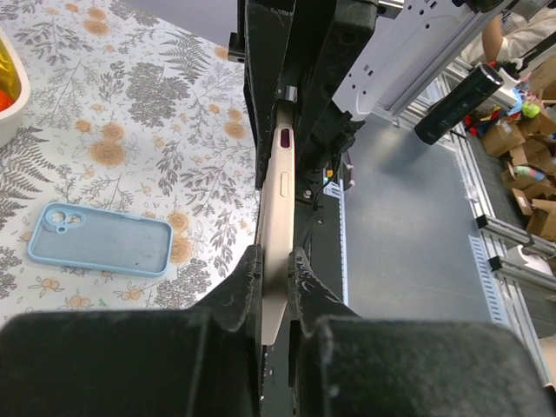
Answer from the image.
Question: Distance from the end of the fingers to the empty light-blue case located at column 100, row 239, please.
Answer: 341 mm

